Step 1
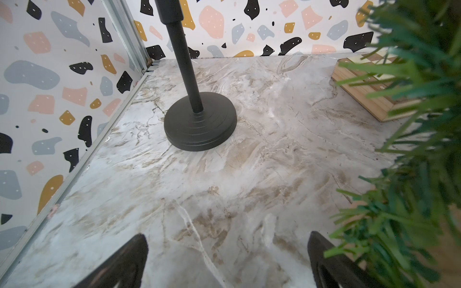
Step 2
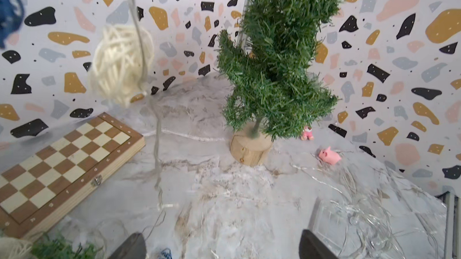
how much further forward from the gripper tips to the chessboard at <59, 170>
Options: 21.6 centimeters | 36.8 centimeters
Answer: 21.6 centimeters
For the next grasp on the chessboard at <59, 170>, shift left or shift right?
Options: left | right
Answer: left
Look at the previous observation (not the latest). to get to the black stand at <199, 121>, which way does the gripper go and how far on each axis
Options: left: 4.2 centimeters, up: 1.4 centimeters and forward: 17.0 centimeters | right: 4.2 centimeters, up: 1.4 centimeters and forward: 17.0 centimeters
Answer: left: 4.2 centimeters, up: 1.4 centimeters and forward: 17.0 centimeters
